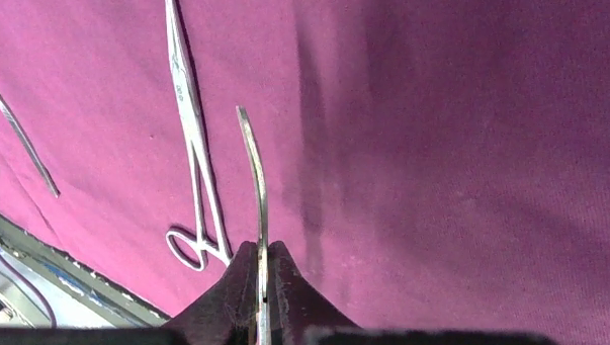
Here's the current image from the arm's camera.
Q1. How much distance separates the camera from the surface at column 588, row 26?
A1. 3.3 in

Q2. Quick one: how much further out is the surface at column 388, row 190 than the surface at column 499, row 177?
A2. 0.9 in

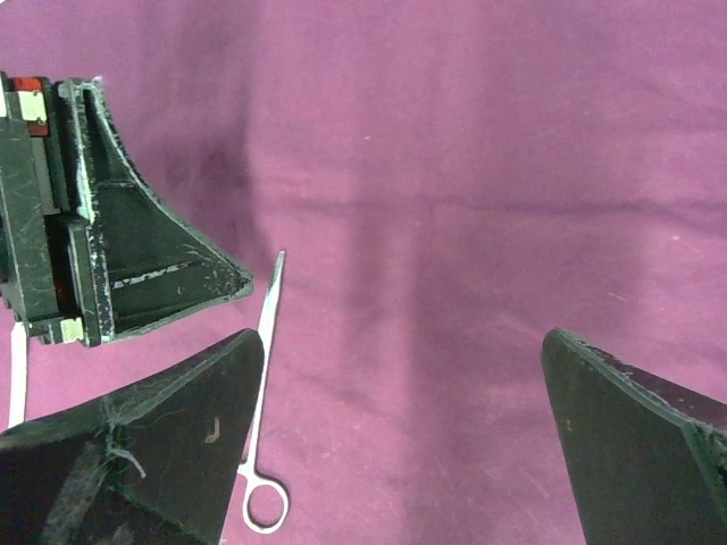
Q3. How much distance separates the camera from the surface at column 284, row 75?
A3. 11.5 in

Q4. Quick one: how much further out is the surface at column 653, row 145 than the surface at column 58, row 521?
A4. 7.0 in

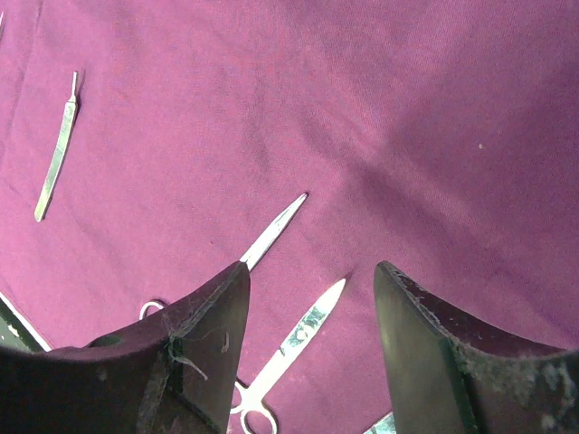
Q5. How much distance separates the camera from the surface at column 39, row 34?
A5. 10.6 in

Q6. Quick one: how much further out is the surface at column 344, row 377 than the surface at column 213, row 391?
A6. 4.5 in

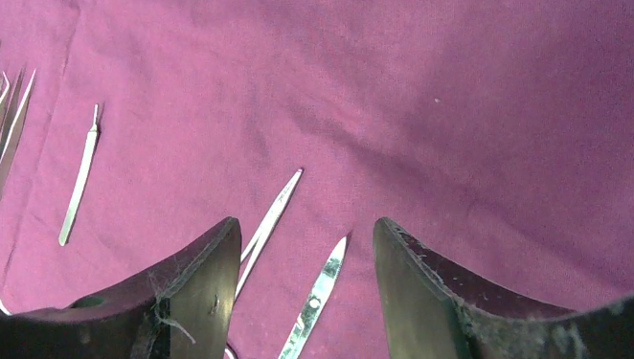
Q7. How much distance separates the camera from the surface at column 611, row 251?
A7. 7.3 in

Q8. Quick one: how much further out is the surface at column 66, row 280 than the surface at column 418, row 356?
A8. 9.9 in

